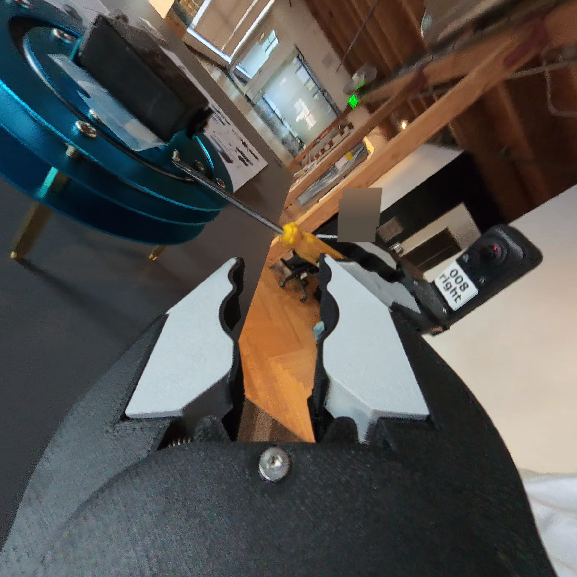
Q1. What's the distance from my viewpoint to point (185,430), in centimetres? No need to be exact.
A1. Roughly 7 centimetres.

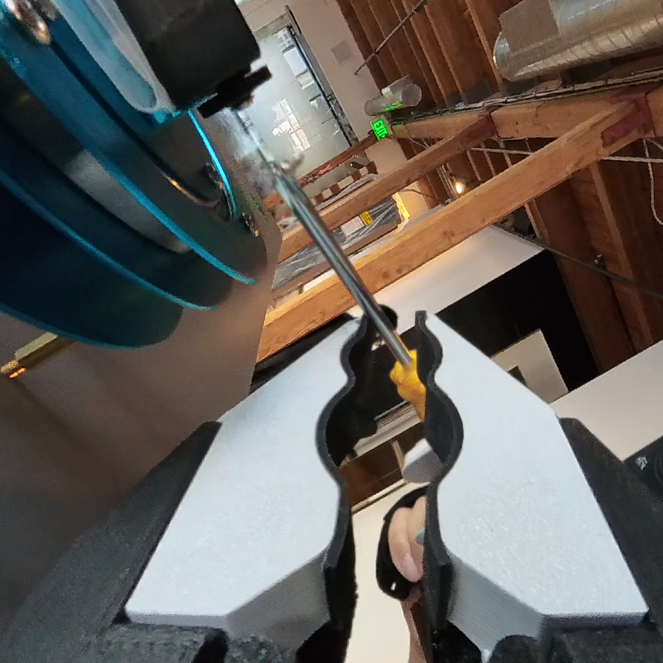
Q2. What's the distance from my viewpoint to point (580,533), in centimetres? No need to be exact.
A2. Roughly 7 centimetres.

